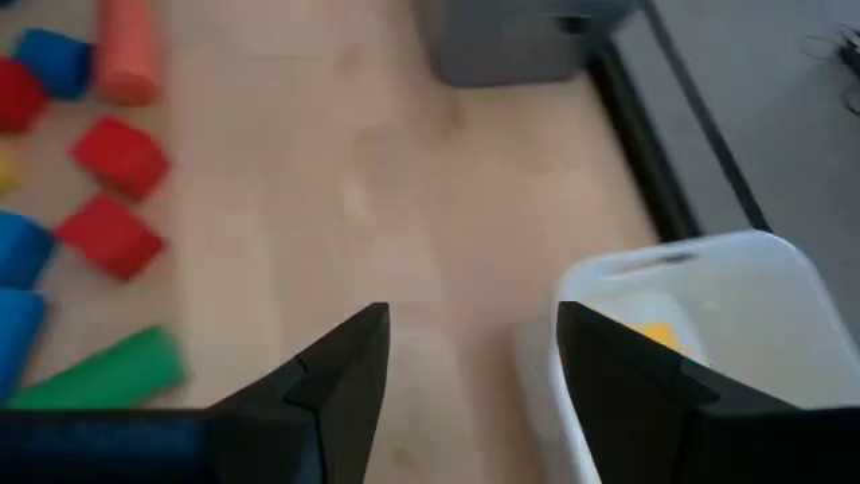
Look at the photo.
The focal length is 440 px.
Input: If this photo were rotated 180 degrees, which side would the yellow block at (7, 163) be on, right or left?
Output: right
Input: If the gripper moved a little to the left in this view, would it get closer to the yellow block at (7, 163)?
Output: yes
